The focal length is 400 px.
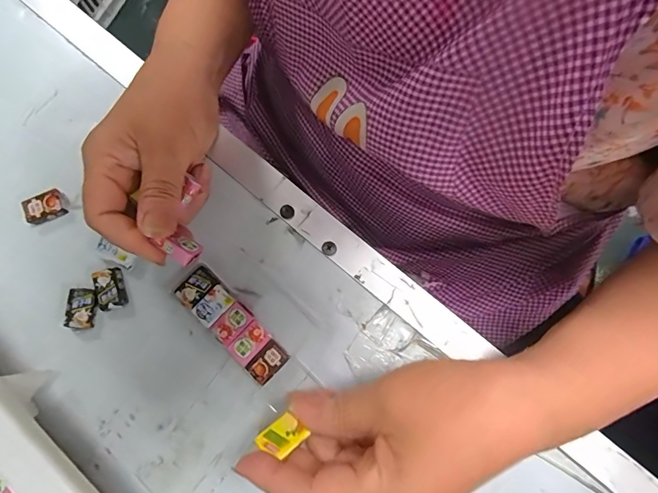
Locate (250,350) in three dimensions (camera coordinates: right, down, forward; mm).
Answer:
(-50, 65, 253)

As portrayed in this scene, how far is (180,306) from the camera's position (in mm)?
263

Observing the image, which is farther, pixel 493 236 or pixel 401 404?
pixel 493 236

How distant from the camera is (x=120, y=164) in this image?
0.722ft

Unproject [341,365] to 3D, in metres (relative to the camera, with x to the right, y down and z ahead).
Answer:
(0.008, 0.077, 0.261)

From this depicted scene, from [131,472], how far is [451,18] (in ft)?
0.989

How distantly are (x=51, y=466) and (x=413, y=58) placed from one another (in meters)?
0.264

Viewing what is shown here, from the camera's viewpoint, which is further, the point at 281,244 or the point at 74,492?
the point at 281,244

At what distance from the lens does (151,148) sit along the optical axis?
219mm

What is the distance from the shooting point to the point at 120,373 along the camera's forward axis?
258mm

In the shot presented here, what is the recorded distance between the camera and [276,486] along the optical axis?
0.181 metres

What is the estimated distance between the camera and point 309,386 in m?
0.258

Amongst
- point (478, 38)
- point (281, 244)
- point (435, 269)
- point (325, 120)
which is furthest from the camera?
point (435, 269)

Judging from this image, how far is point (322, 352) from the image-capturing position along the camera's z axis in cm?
26.2

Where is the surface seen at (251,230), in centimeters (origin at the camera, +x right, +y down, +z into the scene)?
(-5.4, -1.1, 27.9)

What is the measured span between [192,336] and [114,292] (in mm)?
58

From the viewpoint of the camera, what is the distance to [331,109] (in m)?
0.237

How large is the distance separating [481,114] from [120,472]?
0.285m

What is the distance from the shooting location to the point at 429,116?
0.186m

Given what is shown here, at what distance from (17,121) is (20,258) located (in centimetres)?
10.2

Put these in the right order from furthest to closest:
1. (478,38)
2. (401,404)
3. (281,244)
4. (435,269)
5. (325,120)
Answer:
(435,269)
(281,244)
(325,120)
(401,404)
(478,38)

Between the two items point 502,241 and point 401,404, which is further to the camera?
point 502,241

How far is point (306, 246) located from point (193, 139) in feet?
0.328
